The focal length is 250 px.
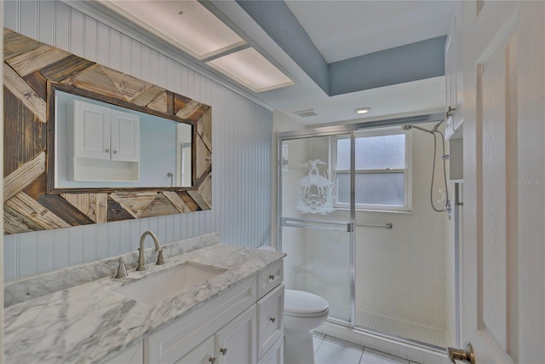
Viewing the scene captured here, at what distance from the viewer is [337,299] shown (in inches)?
98.2

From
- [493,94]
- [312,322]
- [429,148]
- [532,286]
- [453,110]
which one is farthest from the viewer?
[429,148]

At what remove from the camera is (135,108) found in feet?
4.29

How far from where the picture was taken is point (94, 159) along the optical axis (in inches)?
45.3

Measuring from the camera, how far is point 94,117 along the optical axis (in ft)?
3.76

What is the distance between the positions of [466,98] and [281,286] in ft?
4.35

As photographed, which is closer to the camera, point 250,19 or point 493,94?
point 493,94

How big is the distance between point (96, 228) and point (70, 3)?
97 centimetres

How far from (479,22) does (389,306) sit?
2.82 meters

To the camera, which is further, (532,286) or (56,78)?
(56,78)

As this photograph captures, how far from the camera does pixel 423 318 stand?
2.54 metres

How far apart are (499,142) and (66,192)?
1.41 m

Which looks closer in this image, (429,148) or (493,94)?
(493,94)

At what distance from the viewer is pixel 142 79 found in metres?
1.34

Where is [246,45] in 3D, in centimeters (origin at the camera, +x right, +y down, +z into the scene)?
(-15, -76, 140)

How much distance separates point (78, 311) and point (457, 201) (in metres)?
2.12

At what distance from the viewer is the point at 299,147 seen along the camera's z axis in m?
2.64

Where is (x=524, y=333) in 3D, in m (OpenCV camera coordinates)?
(0.37, 0.23, 0.37)

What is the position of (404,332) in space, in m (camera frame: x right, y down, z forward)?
(1.29, 1.46, 2.44)

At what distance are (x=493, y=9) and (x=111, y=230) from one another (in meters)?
1.52

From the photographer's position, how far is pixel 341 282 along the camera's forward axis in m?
2.49

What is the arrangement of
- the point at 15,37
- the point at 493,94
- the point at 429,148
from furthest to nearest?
the point at 429,148 → the point at 15,37 → the point at 493,94

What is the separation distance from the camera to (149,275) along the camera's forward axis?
1211mm
